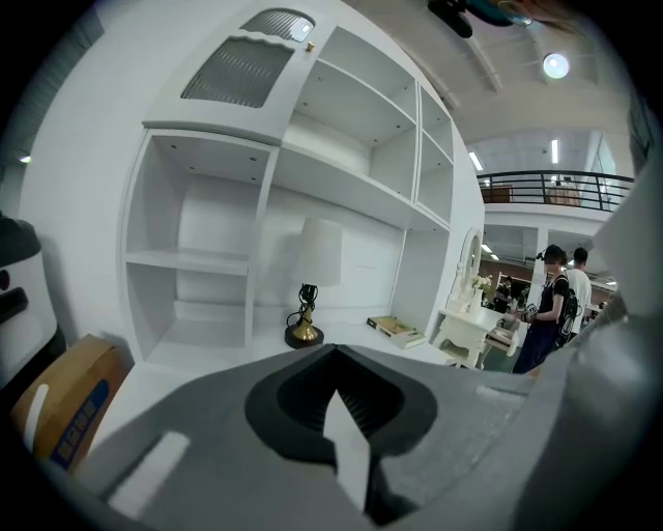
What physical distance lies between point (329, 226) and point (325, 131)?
438 mm

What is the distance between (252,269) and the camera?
10.75 inches

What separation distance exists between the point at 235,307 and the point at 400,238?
0.803 m

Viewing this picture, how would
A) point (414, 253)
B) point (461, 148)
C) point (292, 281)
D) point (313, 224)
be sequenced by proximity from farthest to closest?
point (461, 148), point (414, 253), point (292, 281), point (313, 224)

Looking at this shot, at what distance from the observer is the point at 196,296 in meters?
0.414

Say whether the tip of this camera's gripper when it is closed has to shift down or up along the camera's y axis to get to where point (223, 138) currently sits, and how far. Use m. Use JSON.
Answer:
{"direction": "up", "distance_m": 0.288}

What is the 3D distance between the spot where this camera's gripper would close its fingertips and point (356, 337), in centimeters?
51.8

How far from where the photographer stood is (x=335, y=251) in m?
0.415

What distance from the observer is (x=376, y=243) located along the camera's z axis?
2.331 feet

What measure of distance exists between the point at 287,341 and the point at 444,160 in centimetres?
94.0

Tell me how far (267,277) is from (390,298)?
63.3 centimetres

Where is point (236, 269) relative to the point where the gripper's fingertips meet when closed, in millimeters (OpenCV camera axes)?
(-189, -50, 154)

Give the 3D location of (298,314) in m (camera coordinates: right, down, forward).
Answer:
(-0.133, 0.182, 0.576)

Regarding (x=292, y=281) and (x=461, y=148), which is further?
(x=461, y=148)

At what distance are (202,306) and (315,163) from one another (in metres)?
0.538

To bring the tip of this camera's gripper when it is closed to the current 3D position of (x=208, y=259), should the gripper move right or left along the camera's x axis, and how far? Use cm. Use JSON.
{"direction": "left", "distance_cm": 27.2}

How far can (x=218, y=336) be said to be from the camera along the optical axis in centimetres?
37.8

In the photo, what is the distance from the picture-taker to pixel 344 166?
31.6 cm

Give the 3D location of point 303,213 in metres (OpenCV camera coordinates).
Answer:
(-0.110, -0.193, 0.535)

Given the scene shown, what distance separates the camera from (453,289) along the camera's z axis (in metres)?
1.235

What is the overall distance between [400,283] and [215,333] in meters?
0.821

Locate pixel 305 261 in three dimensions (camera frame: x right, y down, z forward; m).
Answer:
(-0.073, -0.014, 0.393)

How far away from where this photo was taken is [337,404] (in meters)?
0.279

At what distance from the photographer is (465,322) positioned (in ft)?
3.220

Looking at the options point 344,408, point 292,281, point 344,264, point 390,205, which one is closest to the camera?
point 344,408

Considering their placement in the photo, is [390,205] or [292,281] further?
[292,281]

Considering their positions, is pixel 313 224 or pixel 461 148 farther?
pixel 461 148
